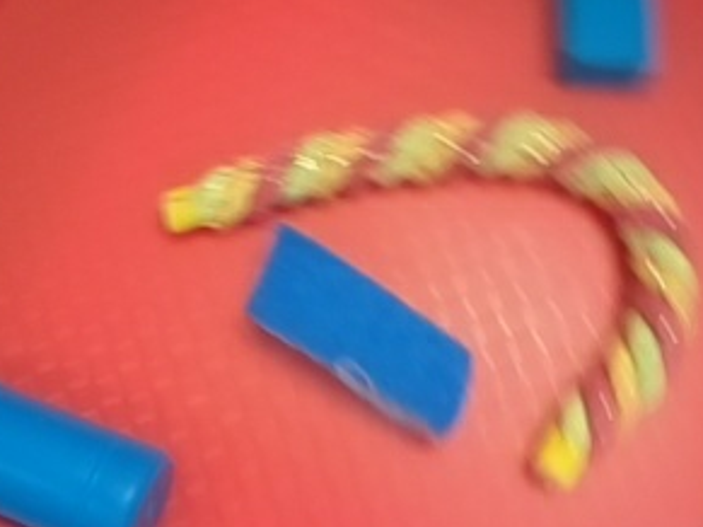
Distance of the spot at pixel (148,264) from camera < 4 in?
Nope
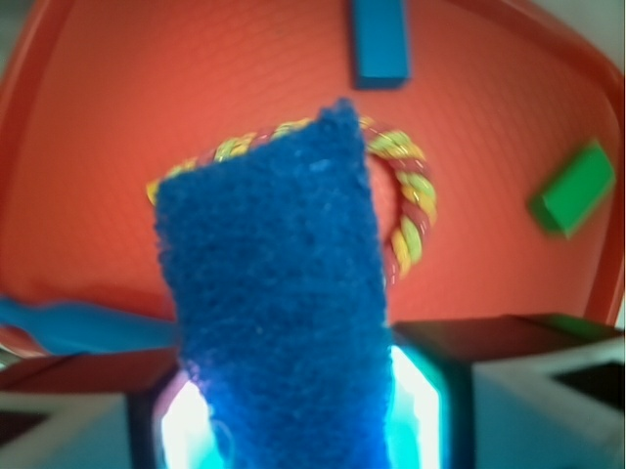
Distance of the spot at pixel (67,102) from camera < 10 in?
Yep
